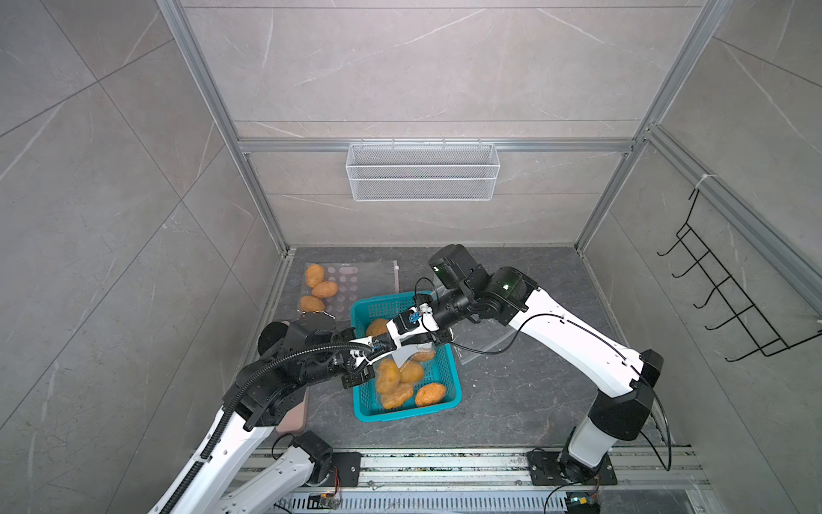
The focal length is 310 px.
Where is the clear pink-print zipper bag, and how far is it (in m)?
(330, 289), 1.045 m
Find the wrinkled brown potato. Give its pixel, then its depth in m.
(315, 272), 1.085 m
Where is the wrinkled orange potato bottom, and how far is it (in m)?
(431, 394), 0.809 m
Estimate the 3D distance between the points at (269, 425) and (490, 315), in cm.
35.1
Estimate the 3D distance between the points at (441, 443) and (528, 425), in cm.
23.6
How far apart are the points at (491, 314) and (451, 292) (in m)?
0.11
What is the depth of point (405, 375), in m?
0.85
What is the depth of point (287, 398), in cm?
43.1
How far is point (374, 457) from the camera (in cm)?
77.6
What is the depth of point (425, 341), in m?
0.56
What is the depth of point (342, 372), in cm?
53.3
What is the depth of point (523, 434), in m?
0.81
